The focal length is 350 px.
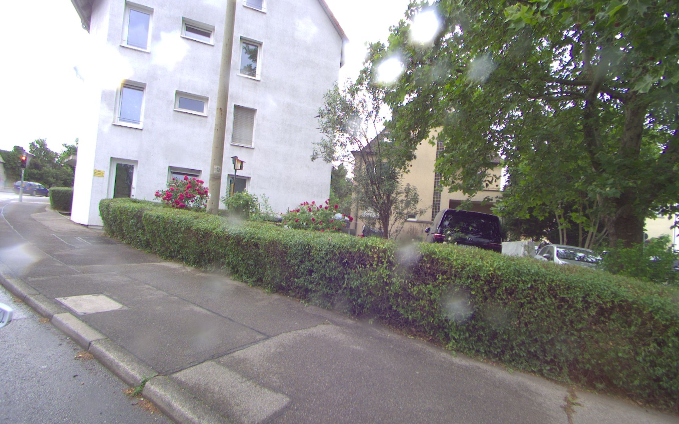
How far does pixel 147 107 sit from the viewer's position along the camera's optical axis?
41.8ft

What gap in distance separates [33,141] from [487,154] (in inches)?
3191

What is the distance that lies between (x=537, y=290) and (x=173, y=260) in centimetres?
704

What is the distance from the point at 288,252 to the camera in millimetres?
5271

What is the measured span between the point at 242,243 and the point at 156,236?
3.21m

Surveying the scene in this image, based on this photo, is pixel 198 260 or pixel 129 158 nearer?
pixel 198 260

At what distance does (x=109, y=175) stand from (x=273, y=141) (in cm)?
604

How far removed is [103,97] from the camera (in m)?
12.2

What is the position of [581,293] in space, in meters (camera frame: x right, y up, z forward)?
(2.19, -0.64, 3.18)

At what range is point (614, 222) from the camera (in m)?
7.82

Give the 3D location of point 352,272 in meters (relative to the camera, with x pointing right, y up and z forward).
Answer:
(0.15, -0.66, 4.66)

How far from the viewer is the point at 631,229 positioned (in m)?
7.60

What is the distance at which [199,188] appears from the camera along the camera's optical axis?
956 centimetres

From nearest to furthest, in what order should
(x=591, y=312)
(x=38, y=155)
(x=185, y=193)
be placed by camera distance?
1. (x=591, y=312)
2. (x=185, y=193)
3. (x=38, y=155)

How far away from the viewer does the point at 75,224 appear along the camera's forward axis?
12.8 m

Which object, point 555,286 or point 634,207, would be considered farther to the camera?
point 634,207

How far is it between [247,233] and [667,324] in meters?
5.32

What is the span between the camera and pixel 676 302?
295 cm

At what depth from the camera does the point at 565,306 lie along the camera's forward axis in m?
3.47

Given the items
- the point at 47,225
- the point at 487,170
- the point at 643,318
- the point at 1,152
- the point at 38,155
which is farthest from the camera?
the point at 38,155

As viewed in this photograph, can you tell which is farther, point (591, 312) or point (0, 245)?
point (0, 245)

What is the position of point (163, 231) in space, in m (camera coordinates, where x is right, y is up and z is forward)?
(-3.86, -0.21, 7.61)

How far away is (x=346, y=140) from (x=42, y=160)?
78.3 m
